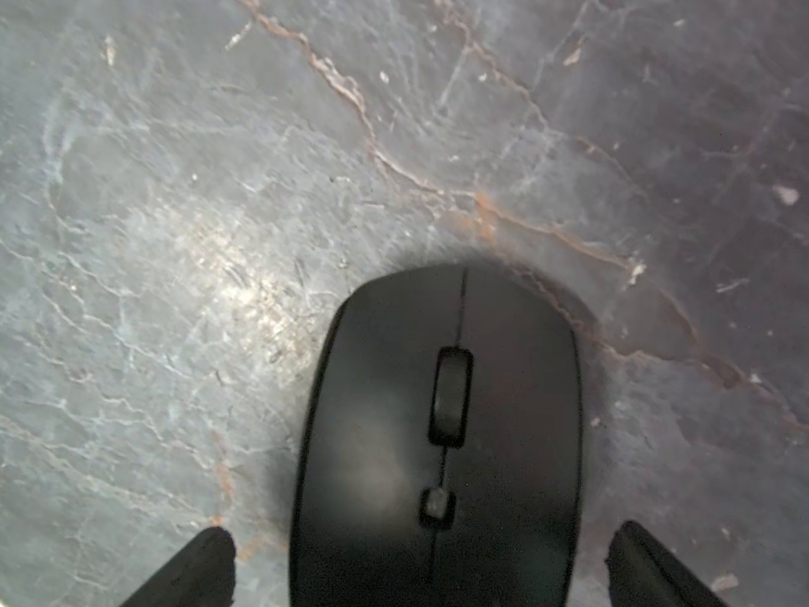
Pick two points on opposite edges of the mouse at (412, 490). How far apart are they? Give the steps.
Actual size ≈ 5.6 cm
Edge pixels: (297, 477), (579, 510)
Apparent size = √((579 − 297)² + (510 − 477)²) = 284 px
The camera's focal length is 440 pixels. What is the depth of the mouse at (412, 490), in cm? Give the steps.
Distance = focal length × actual size / apparent size = 440 × 5.6 / 284 = 8.7 cm
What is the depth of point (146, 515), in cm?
11.6
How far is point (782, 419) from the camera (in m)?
0.102
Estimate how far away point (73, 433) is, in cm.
11.3
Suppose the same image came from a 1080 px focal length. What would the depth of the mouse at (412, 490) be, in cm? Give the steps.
Distance = focal length × actual size / apparent size = 1080 × 5.6 / 284 = 21.3 cm
